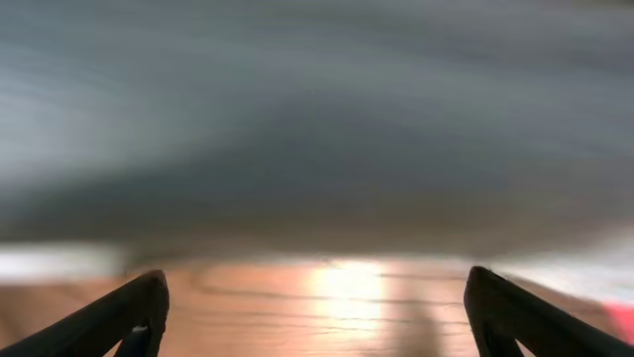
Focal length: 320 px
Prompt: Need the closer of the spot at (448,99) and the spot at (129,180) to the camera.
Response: the spot at (448,99)

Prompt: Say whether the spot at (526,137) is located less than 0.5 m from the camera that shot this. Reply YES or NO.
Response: YES

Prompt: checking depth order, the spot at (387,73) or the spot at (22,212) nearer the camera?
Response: the spot at (387,73)

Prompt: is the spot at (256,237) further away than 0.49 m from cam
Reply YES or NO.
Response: NO

